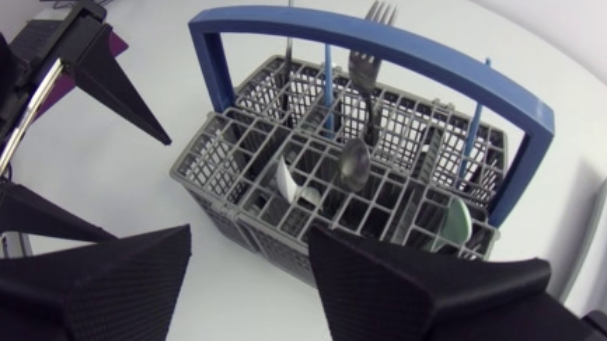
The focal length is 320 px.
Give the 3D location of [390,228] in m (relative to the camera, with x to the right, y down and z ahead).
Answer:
(0.054, 0.035, 0.190)

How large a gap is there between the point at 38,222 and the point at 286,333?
0.722ft

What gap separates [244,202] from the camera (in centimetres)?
20.0

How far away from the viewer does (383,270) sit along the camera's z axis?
0.070m

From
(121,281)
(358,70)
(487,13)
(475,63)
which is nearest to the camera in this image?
(121,281)

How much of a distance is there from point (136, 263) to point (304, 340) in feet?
0.760

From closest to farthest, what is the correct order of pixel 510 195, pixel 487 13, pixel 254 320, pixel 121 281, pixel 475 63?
pixel 121 281, pixel 475 63, pixel 510 195, pixel 254 320, pixel 487 13

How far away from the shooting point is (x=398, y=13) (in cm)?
51.1

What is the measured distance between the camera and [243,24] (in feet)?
0.500

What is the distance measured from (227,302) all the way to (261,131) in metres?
0.168

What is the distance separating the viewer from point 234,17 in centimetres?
15.4

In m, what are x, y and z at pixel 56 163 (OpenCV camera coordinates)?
(-0.388, -0.005, 0.396)

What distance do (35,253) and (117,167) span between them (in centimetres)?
17.7

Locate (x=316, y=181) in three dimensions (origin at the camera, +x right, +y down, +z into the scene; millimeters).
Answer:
(8, 7, 206)

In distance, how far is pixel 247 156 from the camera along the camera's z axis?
226 millimetres

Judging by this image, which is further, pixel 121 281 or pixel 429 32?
pixel 429 32

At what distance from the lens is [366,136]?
0.741 ft

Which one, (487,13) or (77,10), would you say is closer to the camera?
(77,10)

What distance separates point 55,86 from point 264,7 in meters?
0.633

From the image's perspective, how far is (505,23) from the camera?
485mm

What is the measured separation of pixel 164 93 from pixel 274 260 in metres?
0.325

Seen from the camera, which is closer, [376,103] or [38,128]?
[376,103]

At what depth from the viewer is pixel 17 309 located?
35 mm
